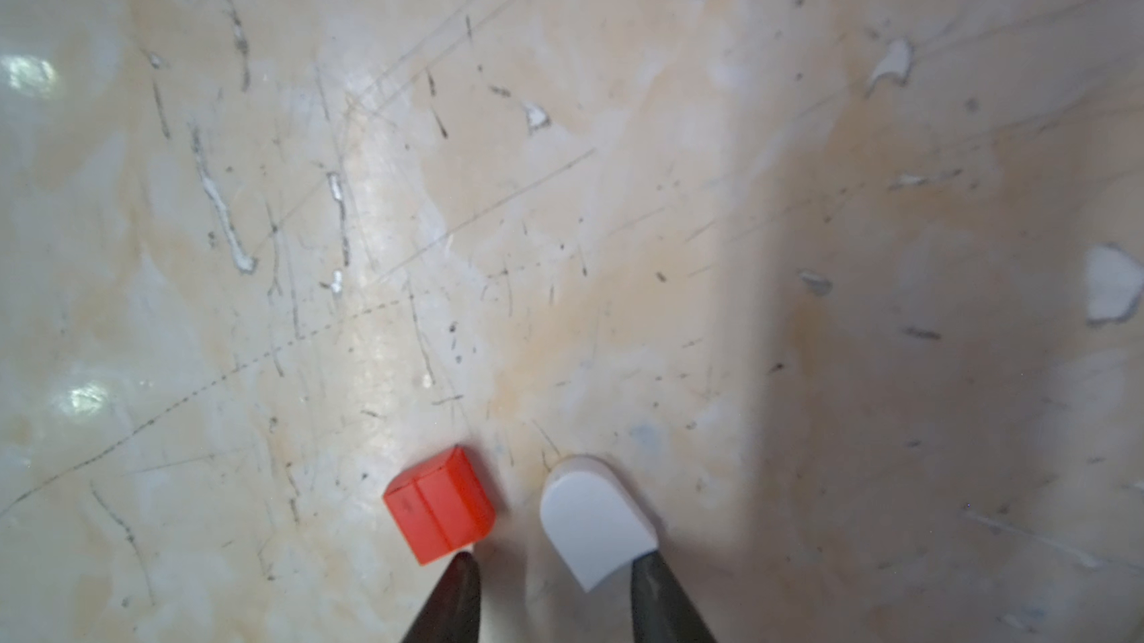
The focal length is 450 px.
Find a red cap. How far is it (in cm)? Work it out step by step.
Position in the image: (438, 505)
Opposite edges: (419, 464), (462, 548)
Span in pixels = sqrt((462 - 419)^2 + (548 - 464)^2) = 94 px
Physical span: about 1.8 cm
Depth = focal length * physical span / span in pixels = 450 * 1.8 / 94 = 8.6 cm
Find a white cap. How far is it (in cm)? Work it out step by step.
Position in the image: (594, 517)
Opposite edges: (552, 545), (629, 492)
Span in pixels = sqrt((629 - 552)^2 + (545 - 492)^2) = 93 px
Physical span: about 1.9 cm
Depth = focal length * physical span / span in pixels = 450 * 1.9 / 93 = 9.2 cm
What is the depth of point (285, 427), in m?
0.096
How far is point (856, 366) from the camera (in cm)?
8.6
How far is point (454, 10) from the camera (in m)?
0.080
